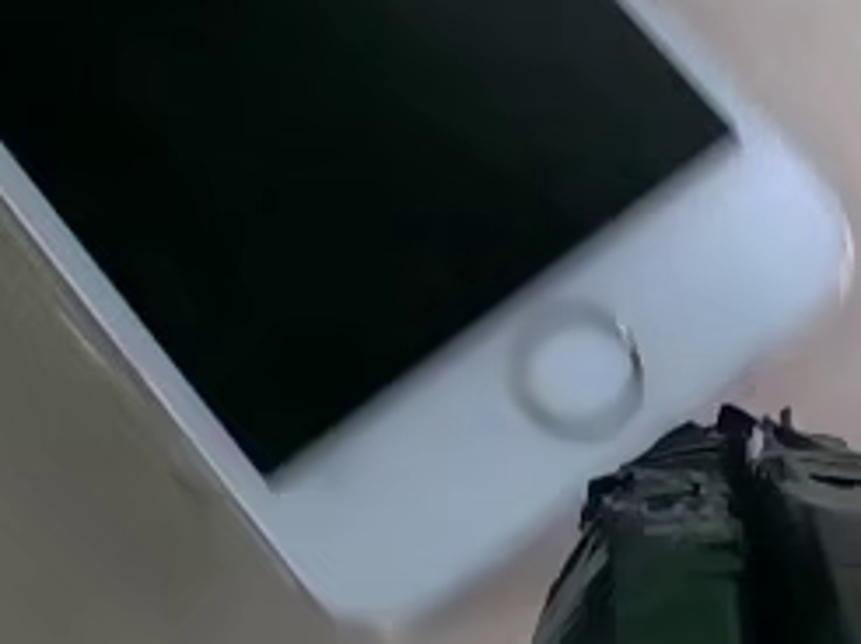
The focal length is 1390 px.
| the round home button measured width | 0.010 m. |
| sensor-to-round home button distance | 0.112 m. |
